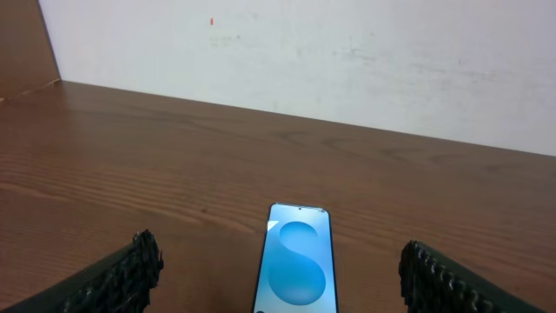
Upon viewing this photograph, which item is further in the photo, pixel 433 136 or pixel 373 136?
pixel 433 136

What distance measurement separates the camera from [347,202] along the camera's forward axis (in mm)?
388

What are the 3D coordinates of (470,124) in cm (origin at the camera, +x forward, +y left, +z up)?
(59.4, -40.4, 6.9)

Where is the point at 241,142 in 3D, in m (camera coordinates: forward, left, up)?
(0.495, 0.069, 0.026)

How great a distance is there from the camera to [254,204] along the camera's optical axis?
362mm

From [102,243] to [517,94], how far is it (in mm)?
736

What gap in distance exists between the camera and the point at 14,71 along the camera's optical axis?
54.3 cm

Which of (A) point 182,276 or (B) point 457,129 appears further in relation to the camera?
(B) point 457,129

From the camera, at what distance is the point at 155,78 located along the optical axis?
615 mm

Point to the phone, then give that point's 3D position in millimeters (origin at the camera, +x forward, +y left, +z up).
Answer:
(295, 265), at (281, -15, -108)

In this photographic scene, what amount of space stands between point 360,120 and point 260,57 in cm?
25.1

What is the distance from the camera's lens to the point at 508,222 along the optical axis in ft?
1.276

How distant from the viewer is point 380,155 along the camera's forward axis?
51.4 centimetres

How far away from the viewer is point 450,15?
0.497 meters

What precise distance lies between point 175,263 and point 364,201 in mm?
254

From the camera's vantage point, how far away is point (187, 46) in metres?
0.573

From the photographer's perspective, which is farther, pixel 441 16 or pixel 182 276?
pixel 441 16
